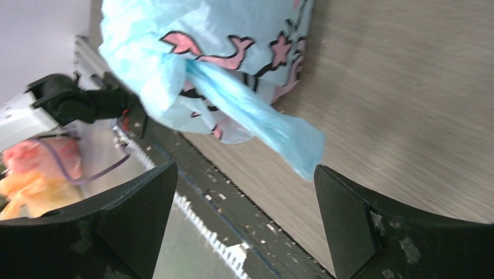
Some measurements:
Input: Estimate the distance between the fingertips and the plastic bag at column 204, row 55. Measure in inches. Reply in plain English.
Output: It's 3.7 in.
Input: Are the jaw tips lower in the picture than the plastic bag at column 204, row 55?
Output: Yes.
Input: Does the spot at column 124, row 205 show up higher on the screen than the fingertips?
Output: No.
